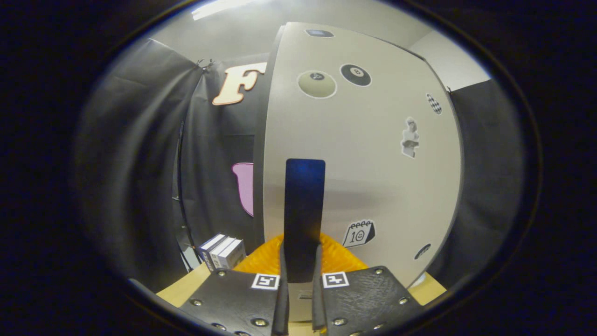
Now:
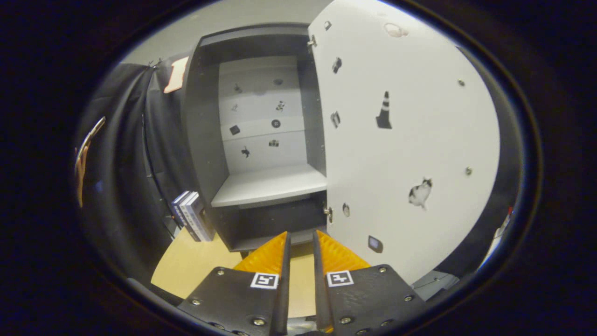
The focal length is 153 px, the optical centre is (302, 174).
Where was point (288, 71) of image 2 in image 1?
hidden
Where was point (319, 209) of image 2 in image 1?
hidden
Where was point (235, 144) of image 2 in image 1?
hidden
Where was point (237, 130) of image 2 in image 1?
hidden
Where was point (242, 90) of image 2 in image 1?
hidden
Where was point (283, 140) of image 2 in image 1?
hidden
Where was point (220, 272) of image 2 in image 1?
on the gripper
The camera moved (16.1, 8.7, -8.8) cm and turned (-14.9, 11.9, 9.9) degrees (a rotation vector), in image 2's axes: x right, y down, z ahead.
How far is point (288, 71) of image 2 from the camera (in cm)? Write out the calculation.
Same point in image 1: hidden, so can't triangulate
Estimated depth: about 52.9 cm
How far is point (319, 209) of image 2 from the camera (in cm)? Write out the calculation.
Same point in image 1: hidden, so can't triangulate
Estimated depth: about 62.4 cm
